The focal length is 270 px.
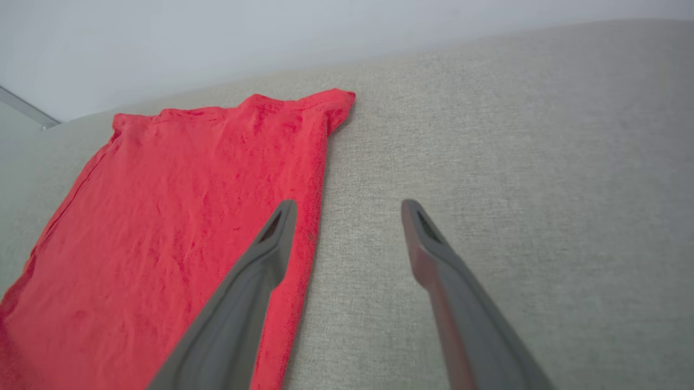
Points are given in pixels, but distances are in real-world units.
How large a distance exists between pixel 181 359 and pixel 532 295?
0.561ft

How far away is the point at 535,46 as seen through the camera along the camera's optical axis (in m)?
0.251

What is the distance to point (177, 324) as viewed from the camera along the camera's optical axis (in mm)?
188

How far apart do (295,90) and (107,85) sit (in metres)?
0.623

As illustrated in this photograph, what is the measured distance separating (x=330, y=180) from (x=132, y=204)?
0.703ft

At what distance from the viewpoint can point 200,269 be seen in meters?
0.205

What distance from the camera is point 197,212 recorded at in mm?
235

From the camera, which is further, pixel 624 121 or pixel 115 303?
pixel 115 303

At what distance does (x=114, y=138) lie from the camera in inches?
13.51

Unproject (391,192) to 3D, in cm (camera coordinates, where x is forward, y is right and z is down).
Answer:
(19.8, 3.4, 0.0)

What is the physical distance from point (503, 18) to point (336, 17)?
265mm

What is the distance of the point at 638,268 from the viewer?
0.464ft

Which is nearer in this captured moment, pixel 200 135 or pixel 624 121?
pixel 624 121

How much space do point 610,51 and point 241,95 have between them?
15.18 inches

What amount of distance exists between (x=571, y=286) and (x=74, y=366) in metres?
0.358

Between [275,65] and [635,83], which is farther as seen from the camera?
[275,65]

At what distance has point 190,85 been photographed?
0.586 m

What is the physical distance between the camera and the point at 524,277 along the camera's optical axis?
0.153 meters

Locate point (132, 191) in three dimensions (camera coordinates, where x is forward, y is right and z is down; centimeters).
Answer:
(27.7, -23.0, -0.1)

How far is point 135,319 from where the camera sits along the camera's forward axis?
199mm

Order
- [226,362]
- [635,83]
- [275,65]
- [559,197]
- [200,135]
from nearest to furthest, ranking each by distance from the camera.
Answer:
[226,362] → [559,197] → [635,83] → [200,135] → [275,65]

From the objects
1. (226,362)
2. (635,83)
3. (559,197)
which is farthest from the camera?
(635,83)

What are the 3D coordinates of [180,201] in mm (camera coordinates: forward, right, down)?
(247, -156, 9)
